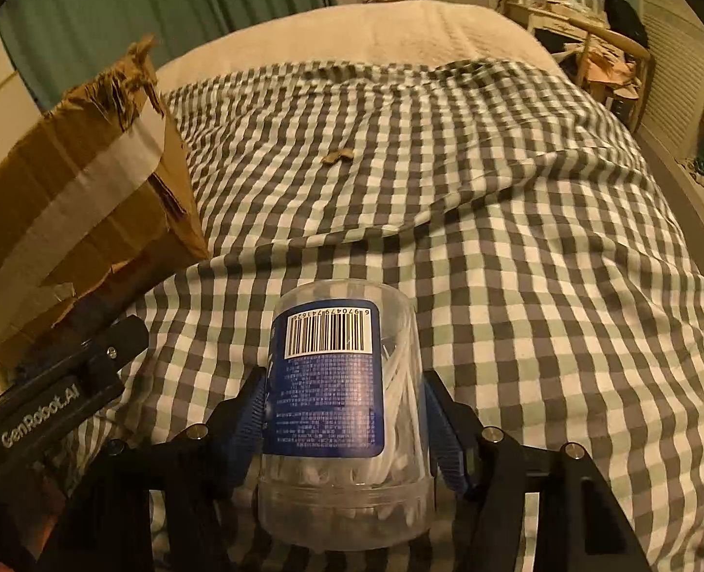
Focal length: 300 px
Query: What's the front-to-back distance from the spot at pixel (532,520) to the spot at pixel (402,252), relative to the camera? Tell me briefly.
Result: Roughly 0.099 metres farther from the camera.
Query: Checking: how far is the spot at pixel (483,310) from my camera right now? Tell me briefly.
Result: Somewhere near 0.134 metres.
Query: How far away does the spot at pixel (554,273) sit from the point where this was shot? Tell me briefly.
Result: 0.139 metres, roughly.
